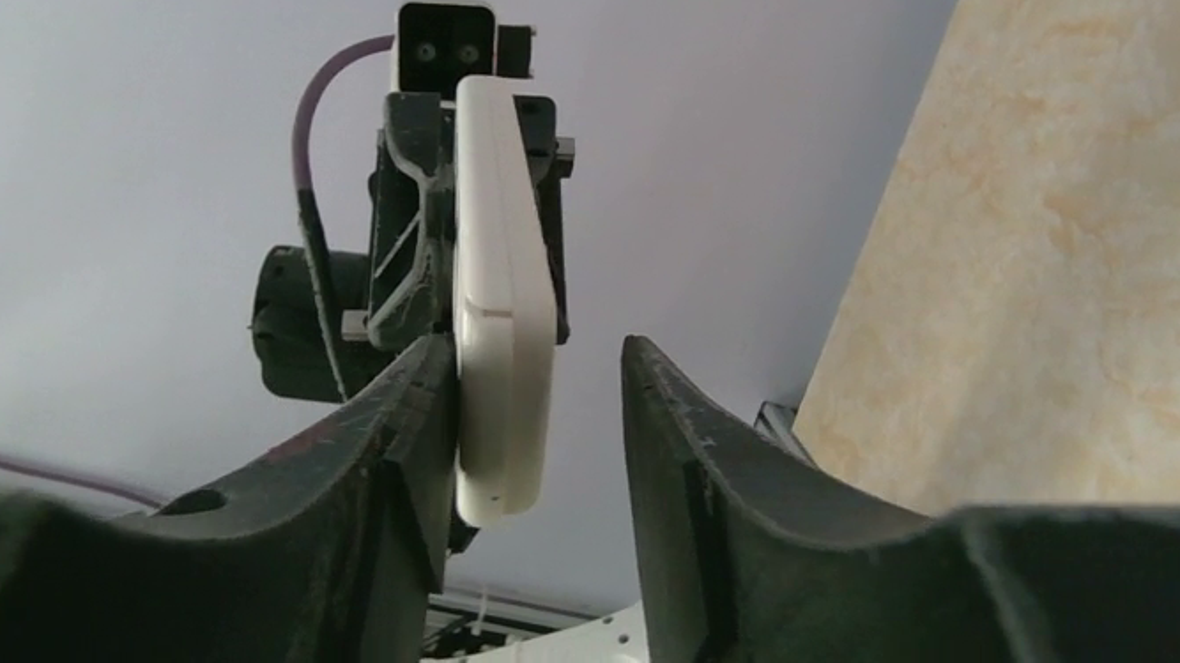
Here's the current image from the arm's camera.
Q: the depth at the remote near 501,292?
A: About 13.1 centimeters.
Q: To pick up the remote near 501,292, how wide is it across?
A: About 1.8 centimeters.
